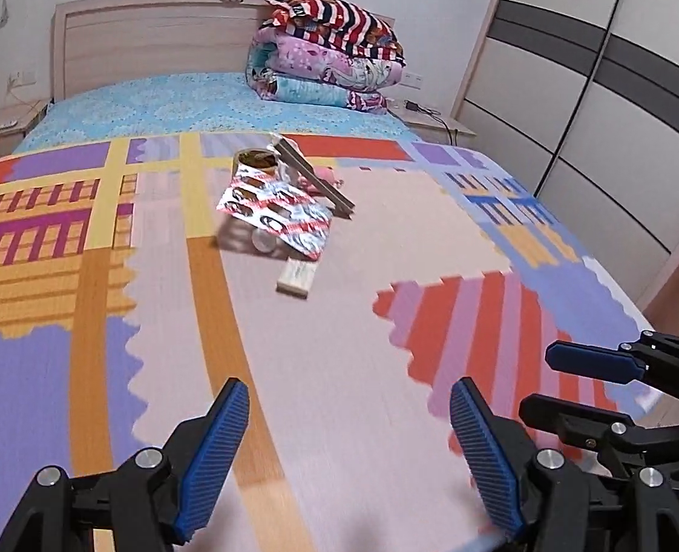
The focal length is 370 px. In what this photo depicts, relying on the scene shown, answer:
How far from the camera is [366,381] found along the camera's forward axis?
22.4 centimetres

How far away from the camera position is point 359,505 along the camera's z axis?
164 mm

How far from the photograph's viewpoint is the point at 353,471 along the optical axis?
17.8cm

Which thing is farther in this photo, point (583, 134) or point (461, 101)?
point (461, 101)

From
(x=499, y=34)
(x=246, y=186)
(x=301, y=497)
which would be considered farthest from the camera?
(x=499, y=34)

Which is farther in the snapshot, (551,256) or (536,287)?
(551,256)

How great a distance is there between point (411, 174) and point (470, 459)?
412 mm

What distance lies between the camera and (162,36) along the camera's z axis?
1.386 metres

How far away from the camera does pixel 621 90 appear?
4.038 ft

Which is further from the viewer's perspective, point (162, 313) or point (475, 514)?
point (162, 313)

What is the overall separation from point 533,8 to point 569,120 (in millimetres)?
768

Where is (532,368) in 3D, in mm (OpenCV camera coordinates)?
(153, 72, 261)

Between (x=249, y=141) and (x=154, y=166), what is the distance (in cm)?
12.7

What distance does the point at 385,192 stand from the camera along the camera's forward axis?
40.5 centimetres

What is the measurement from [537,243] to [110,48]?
1.947 meters

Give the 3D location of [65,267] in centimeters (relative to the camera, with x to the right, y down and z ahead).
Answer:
(-21.0, -0.9, 22.8)

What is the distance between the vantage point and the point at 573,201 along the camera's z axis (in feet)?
5.306

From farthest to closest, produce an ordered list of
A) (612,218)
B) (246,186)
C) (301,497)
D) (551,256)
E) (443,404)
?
(612,218)
(551,256)
(246,186)
(443,404)
(301,497)

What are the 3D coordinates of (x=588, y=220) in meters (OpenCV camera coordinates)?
(1.246, -0.296, 1.550)

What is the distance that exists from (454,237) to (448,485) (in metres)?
0.256

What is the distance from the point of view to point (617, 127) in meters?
1.302

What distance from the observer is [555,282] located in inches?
14.20

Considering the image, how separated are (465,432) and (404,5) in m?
2.263
